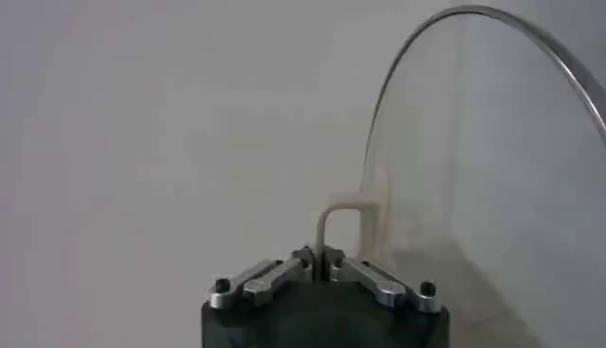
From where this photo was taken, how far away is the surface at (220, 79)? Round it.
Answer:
51 cm
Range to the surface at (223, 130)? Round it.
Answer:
54 cm
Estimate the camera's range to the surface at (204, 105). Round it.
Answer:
53 cm
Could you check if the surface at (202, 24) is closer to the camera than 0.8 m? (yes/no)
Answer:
Yes
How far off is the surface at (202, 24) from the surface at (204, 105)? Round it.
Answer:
13 cm
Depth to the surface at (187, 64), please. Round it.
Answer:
50 cm
